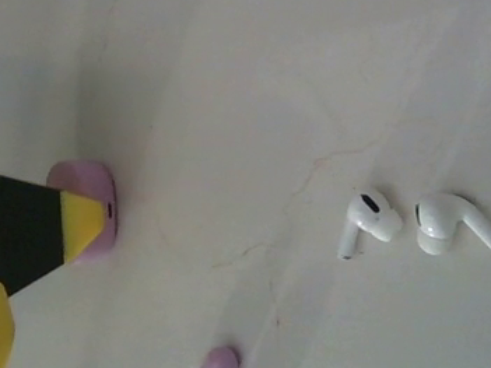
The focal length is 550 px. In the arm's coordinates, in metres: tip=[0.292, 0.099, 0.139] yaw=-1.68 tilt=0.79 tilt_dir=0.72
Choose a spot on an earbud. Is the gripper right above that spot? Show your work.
Earbud: pixel (441, 211)
Where the gripper would land: (479, 222)
Error right in the picture ~ -0.012 m
Error up in the picture ~ 0.003 m
Picture right, in the arm's axes = (cos(yaw), sin(yaw)) = (cos(-1.68), sin(-1.68)) = (-0.109, -0.994)
Picture up, in the arm's axes = (-sin(yaw), cos(yaw)) = (0.994, -0.109)
Move = error right * picture right + error up * picture up = -0.012 * (-0.109, -0.994) + 0.003 * (0.994, -0.109) = (0.004, 0.012) m
Target = tip + move = (0.292, 0.099) + (0.004, 0.012) = (0.296, 0.111) m
Length of the move = sqrt(0.004**2 + 0.012**2) = 0.013 m
Lined up (within 0.02 m)? 0.013 < 0.02, so yes
